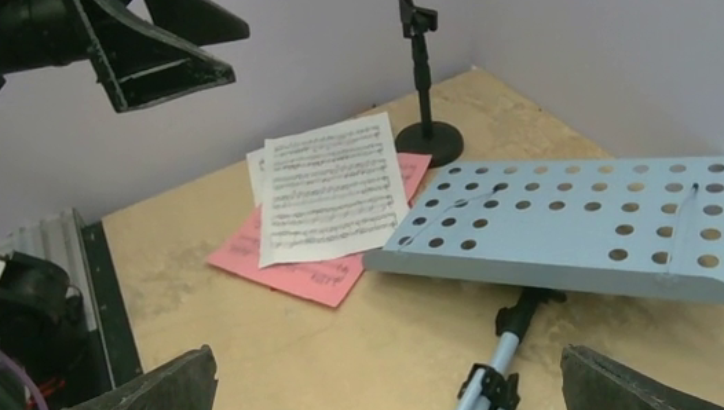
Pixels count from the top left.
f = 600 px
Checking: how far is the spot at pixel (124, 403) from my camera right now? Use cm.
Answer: 10 centimetres
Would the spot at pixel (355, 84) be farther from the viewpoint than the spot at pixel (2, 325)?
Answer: yes
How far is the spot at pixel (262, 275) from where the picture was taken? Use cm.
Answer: 79 centimetres
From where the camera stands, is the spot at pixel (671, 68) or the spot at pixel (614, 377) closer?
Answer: the spot at pixel (614, 377)
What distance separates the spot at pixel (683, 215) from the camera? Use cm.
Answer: 64 centimetres
